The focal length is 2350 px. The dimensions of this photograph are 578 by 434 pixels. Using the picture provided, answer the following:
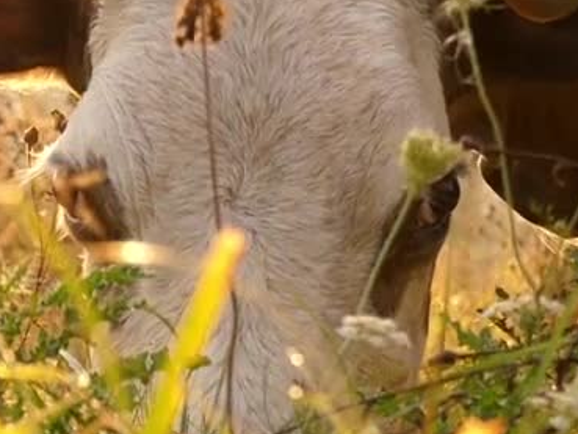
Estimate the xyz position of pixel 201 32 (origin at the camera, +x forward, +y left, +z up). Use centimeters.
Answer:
(303, 11, 24)

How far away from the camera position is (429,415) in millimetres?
2944

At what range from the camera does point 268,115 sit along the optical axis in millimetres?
4171

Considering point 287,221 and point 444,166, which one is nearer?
point 444,166

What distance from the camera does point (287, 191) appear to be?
412 cm

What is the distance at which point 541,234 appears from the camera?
6.44m

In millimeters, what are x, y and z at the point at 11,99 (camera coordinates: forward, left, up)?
(8255, 972, 412)

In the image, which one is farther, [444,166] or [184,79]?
[184,79]

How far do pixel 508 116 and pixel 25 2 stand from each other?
1.56 meters

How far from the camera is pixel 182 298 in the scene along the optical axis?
4.00 meters

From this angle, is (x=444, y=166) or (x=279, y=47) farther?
(x=279, y=47)

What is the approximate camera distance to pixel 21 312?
10.4 ft

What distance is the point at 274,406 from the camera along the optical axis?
376cm

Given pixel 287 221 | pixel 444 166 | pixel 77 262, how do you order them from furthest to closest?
pixel 77 262 > pixel 287 221 > pixel 444 166

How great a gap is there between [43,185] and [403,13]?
0.77 meters

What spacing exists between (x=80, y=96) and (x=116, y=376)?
252cm

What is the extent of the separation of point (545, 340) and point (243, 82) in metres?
1.01

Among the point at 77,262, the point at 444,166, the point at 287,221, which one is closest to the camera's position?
the point at 444,166

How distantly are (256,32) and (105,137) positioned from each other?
336 mm

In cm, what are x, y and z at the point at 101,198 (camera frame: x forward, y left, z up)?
(425, 34, 3)

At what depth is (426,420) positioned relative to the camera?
3.00 m

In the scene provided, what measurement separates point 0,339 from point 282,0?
1.66 m

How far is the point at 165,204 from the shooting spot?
13.5ft
